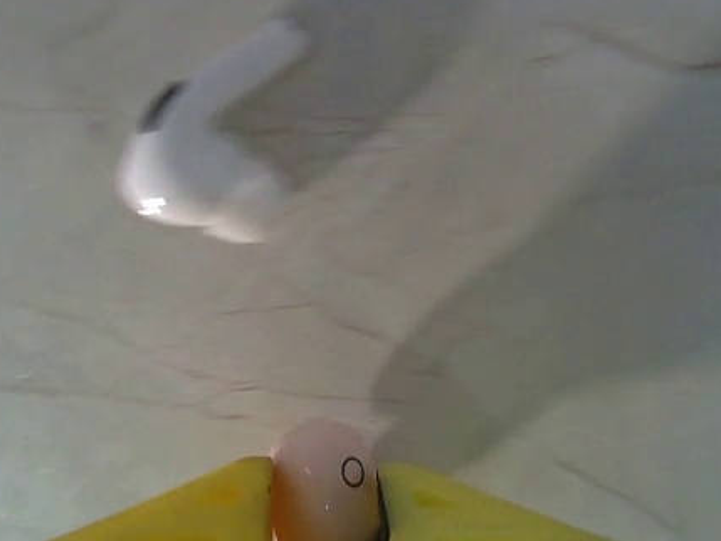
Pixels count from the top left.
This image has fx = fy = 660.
camera to the white earbud located at column 199, row 168 distance pls
=> approximately 85 mm
Find the distance between the white earbud located at column 199, row 168 and the table located at column 594, row 44.
=> approximately 54 mm
Say the depth of the table located at column 594, row 44.
=> approximately 86 mm
Could you estimate how far the surface at column 646, row 237 is from the camera?
=> approximately 91 mm
Could you tell me how far apart the surface at column 498, row 262 and the surface at column 429, row 141 really are?
=> approximately 20 mm
